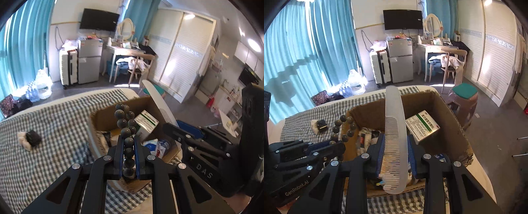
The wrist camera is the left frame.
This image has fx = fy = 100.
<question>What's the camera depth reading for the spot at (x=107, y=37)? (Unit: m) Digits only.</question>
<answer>1.65</answer>
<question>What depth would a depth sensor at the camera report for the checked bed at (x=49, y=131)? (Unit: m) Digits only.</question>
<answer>0.33</answer>
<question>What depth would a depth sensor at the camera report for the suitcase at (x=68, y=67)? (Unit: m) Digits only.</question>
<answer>1.34</answer>
